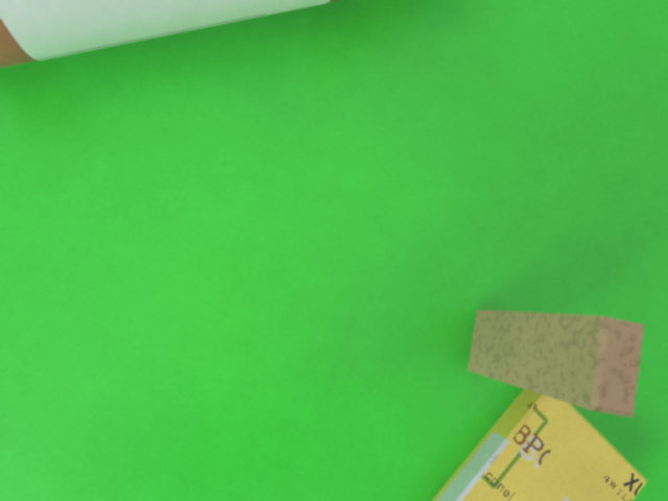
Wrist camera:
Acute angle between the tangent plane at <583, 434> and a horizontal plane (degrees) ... 0
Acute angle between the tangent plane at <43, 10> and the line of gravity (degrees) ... 20
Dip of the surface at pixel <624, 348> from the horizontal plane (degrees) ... 0
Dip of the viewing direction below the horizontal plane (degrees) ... 79
